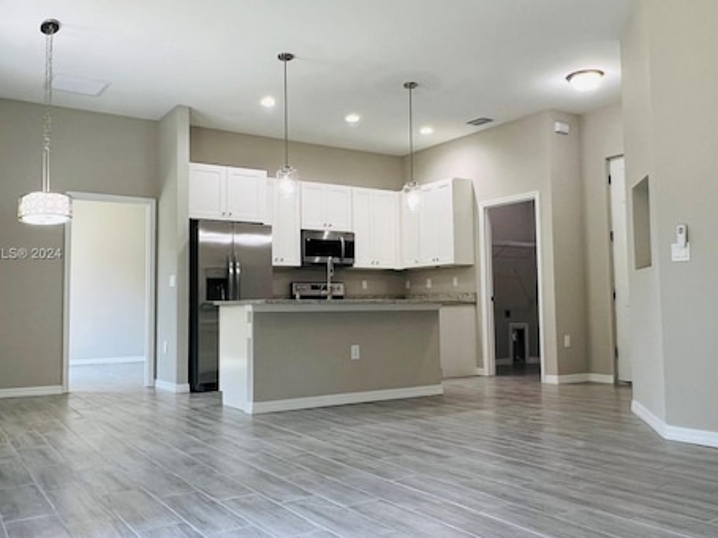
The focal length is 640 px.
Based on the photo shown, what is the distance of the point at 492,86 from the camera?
241 inches

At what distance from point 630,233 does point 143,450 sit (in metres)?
3.75

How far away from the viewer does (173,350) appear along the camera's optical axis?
6595 millimetres

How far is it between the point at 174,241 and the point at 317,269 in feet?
6.89

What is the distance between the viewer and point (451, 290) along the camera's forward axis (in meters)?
8.13

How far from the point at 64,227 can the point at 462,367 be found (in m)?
4.64

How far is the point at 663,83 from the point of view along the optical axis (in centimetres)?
403

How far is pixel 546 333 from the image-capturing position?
272 inches

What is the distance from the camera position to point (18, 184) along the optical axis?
633 centimetres

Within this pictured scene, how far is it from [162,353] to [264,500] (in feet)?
14.8

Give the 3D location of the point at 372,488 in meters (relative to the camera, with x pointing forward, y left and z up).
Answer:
(2.96, -0.06, -1.01)

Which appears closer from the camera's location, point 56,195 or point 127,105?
point 56,195

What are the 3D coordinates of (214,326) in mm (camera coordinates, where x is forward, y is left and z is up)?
(6605, 1493, -594)

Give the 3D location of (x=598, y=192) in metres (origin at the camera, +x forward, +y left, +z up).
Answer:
(6.91, -2.62, 0.84)

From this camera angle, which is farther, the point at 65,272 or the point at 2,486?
the point at 65,272

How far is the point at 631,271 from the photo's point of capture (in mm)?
4867

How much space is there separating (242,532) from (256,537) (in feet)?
0.27

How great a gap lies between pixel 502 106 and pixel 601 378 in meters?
3.11

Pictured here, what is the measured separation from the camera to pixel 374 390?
5.70 meters

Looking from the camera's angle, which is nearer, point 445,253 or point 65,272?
point 65,272

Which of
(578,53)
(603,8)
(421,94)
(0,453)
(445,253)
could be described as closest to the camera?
(0,453)

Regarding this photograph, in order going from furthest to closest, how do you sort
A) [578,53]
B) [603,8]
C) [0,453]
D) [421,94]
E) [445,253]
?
[445,253], [421,94], [578,53], [603,8], [0,453]

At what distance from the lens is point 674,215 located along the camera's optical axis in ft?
13.0
